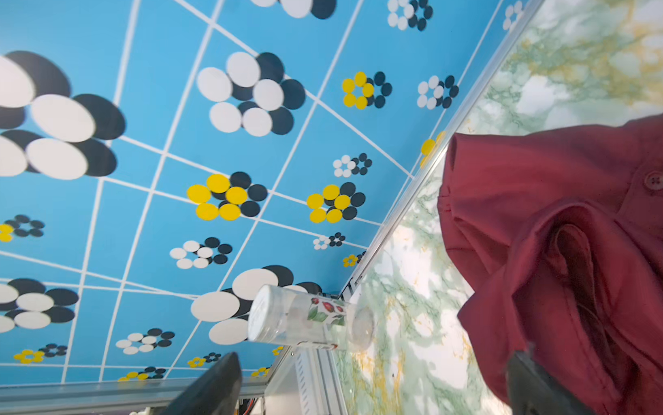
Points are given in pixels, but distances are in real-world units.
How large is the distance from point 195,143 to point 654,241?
0.434 metres

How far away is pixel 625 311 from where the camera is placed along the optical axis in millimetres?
125

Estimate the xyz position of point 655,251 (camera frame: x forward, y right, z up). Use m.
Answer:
(0.114, 0.163, -0.021)

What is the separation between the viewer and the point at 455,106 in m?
0.428

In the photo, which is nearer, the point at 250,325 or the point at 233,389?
the point at 233,389

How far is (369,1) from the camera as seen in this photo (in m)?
0.332

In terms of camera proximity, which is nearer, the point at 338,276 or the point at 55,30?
the point at 55,30

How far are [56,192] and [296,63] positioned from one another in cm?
32.1

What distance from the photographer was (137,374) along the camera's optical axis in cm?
58.6

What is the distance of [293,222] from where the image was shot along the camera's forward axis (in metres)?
0.479

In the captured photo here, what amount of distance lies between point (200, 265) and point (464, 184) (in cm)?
42.7

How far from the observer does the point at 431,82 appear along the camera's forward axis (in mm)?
399

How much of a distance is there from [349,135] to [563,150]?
0.282m

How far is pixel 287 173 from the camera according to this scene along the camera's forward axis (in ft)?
1.400

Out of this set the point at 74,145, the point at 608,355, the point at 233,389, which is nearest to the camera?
the point at 233,389

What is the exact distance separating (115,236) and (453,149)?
457mm

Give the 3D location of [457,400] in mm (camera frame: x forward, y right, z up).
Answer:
(266, 133, -190)

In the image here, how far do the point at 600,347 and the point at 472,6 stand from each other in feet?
1.323

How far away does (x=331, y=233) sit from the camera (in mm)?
511

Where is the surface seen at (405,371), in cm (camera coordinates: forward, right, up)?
(33.4, 9.7, -19.7)

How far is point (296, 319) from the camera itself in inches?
13.64

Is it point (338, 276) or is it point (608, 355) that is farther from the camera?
point (338, 276)

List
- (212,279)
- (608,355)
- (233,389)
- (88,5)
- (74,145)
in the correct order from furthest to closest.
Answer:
(212,279), (74,145), (88,5), (608,355), (233,389)
